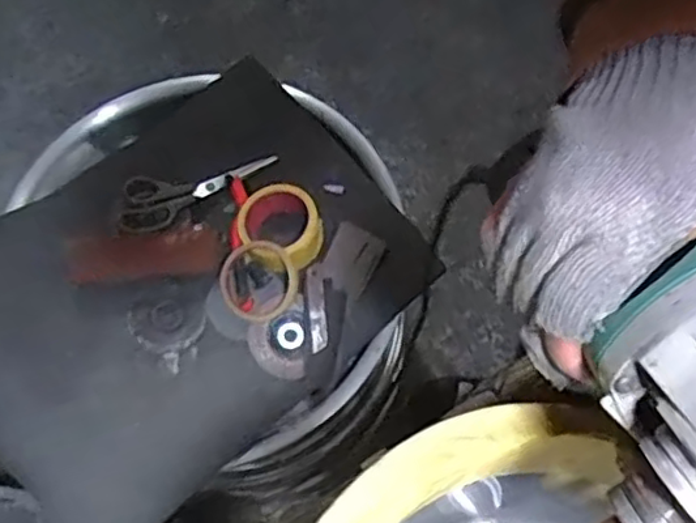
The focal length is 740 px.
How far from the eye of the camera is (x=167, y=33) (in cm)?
132.9

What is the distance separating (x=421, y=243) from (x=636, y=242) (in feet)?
1.868

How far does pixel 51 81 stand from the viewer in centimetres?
127.2

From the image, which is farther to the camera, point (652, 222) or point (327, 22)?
point (327, 22)

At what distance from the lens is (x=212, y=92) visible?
2.944 feet

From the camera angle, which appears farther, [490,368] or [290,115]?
[490,368]

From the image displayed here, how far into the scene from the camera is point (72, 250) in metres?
0.782

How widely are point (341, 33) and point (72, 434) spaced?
33.81 inches

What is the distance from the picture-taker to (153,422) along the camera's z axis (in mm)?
768

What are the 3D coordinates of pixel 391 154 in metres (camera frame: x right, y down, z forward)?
(0.075, -0.184, 1.286)

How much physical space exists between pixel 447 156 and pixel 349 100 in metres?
0.205

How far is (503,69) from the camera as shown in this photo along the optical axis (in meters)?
1.304

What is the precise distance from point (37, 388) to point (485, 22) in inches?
38.31

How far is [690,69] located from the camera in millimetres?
278

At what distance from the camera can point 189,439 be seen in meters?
0.764

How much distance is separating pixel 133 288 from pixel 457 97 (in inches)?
28.51

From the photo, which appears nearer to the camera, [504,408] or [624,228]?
[624,228]

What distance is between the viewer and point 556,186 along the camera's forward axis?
0.282 metres

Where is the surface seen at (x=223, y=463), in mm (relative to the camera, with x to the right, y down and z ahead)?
(-127, 206, 759)

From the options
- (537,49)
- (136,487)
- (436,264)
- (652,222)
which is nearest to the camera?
(652,222)

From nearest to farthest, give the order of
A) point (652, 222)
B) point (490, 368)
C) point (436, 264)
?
point (652, 222)
point (436, 264)
point (490, 368)

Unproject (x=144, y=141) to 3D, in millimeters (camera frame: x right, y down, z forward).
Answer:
(-242, -142, 881)

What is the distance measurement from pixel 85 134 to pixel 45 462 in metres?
0.383
